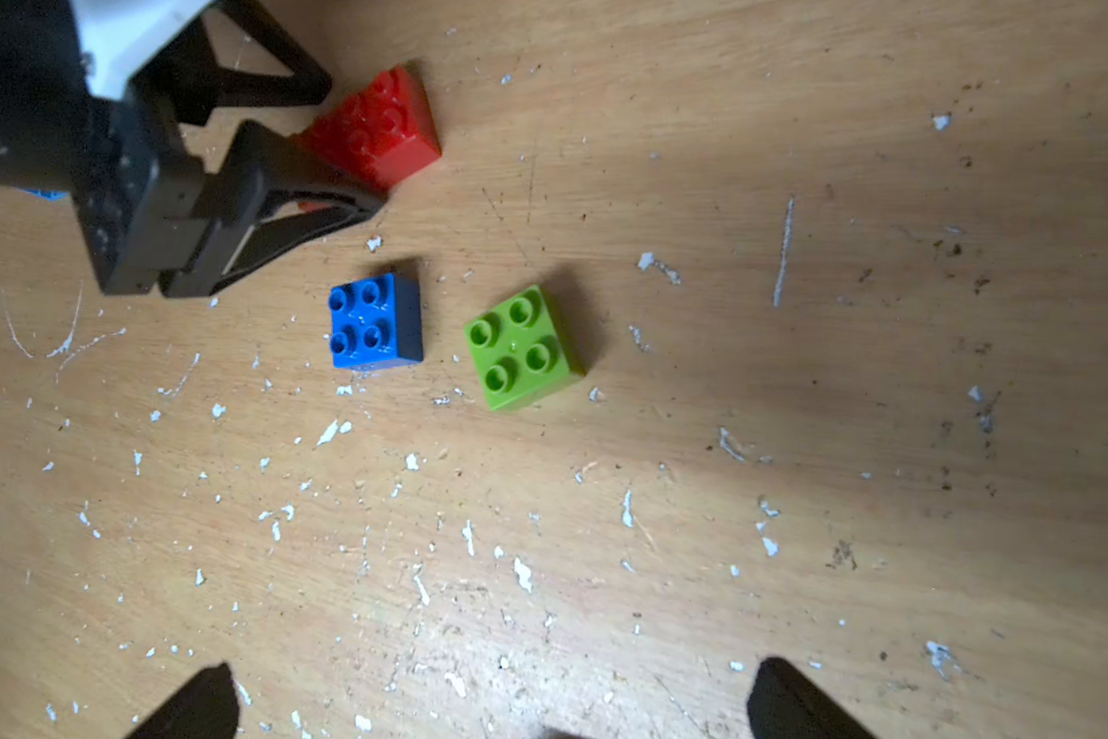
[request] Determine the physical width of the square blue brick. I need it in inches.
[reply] 1.4 inches.
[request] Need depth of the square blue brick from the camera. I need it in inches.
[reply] 8.2 inches.
